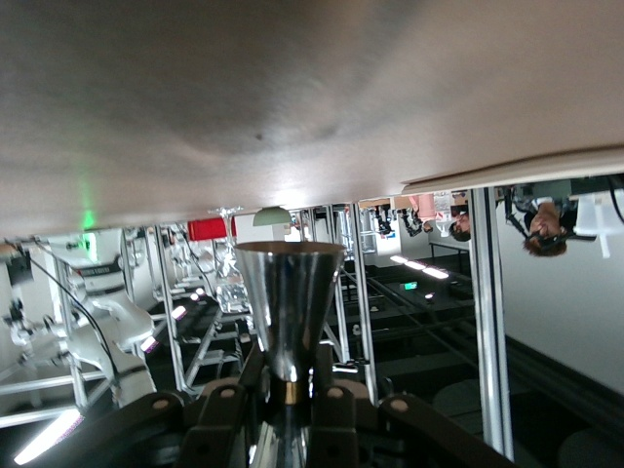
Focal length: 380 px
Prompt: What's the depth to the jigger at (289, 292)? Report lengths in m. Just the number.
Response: 0.118

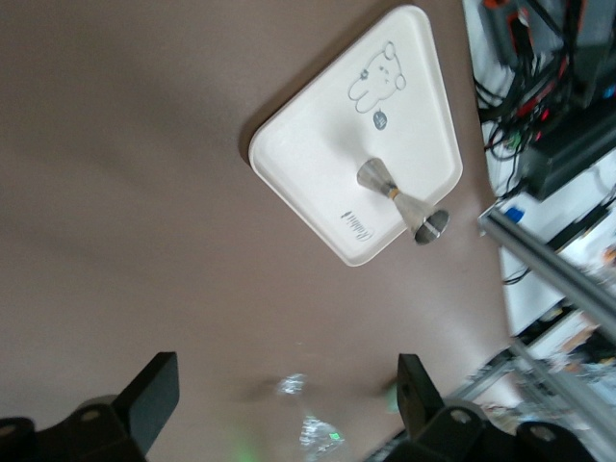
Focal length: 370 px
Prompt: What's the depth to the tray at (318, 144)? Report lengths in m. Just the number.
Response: 0.396

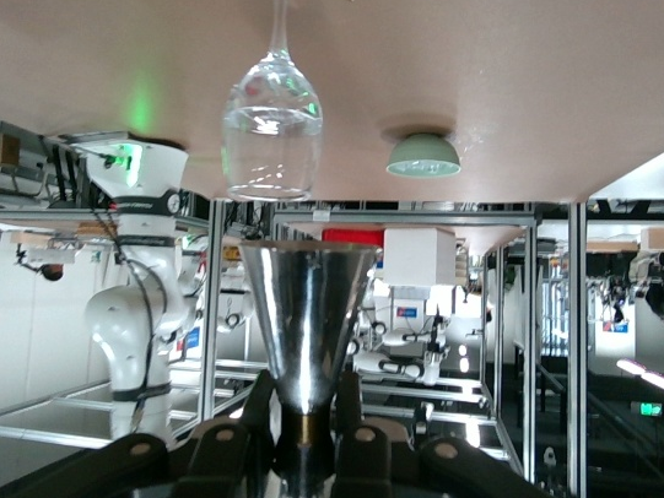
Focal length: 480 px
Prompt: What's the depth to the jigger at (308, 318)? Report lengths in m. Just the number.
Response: 0.123

